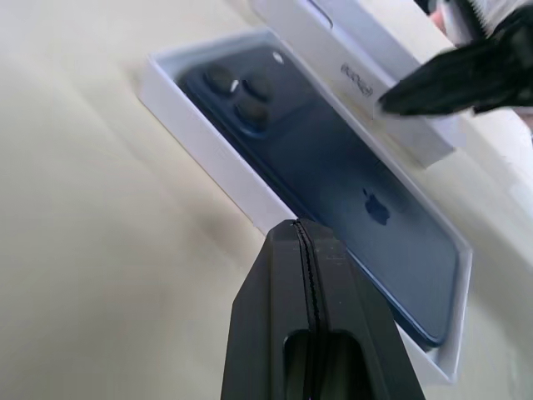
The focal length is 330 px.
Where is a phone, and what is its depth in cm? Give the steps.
Location: (252, 92)
Edge pixels: (221, 57), (451, 310)
Apparent span = √((451 − 221)² + (310 − 57)²) = 342 px
Real span ≈ 15.7 cm
Depth = focal length × real span ÷ apparent span = 330 × 15.7 ÷ 342 = 15.1 cm
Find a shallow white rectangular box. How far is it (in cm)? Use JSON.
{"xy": [435, 367], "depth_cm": 12.3}
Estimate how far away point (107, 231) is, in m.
0.106
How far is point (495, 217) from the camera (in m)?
0.290
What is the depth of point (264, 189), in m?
0.122
